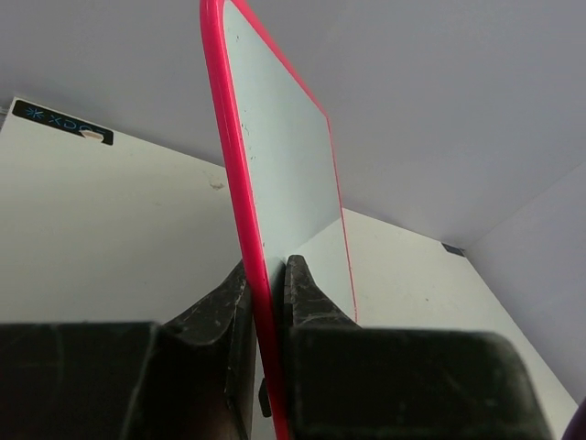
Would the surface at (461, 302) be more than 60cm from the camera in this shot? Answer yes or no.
Yes.
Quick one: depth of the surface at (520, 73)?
63.8cm.
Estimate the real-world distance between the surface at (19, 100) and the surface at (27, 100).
1.0cm.
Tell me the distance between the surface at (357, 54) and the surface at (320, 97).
8.1cm.
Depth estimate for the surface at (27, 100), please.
44.4cm.
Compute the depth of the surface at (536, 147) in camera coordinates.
81.4cm.
